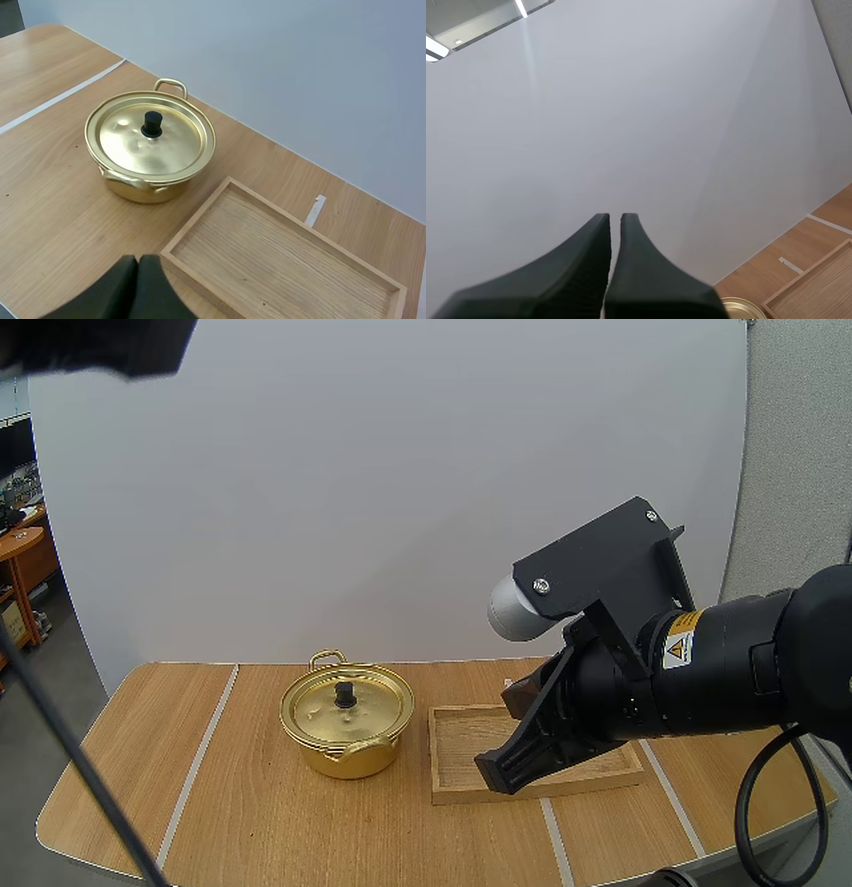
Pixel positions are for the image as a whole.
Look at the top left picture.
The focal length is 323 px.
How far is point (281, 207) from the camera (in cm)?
46.7
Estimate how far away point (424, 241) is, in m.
0.466
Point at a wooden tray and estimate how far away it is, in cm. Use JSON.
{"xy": [281, 270], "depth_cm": 39.5}
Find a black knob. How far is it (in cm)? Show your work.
Position in the image: (152, 122)
Edge pixels: (151, 111), (151, 137)
Apparent size = 137 - 111 = 26 px
Physical size: about 3.4 cm
Depth = focal length * physical size / apparent size = 323 * 3.4 / 26 = 42.2 cm
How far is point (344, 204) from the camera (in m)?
0.492
